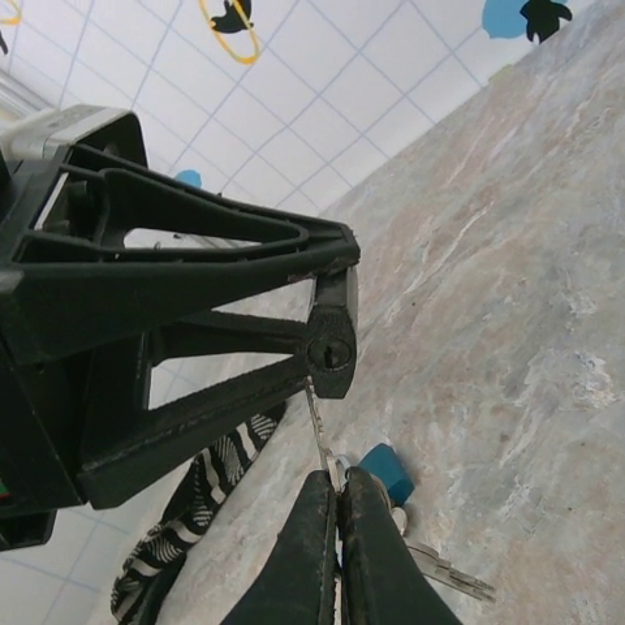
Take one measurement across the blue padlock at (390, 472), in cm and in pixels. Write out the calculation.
Real span: about 3.4 cm
Opposite edges: (370, 450), (409, 494)
Span in the image = sqrt((409 - 370)^2 + (494 - 450)^2) = 59 px
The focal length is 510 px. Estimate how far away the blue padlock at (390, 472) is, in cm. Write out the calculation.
Depth = focal length * real span / span in the image = 510 * 3.4 / 59 = 29.4 cm
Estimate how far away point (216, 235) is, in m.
0.14
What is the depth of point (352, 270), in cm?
13.4
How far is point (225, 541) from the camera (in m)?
0.41
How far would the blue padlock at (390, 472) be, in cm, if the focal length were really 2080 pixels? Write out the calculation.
Depth = focal length * real span / span in the image = 2080 * 3.4 / 59 = 119.9 cm
